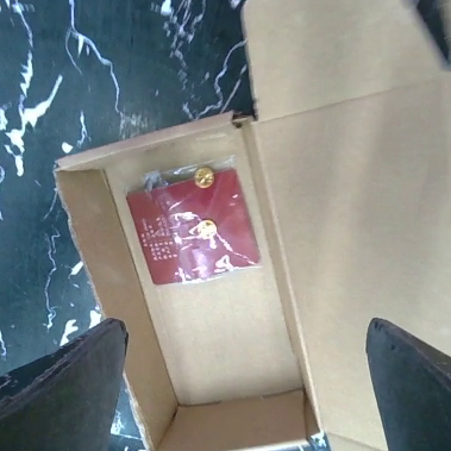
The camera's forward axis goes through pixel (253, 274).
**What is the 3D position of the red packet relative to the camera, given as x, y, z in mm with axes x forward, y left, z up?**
(280, 35, 26)

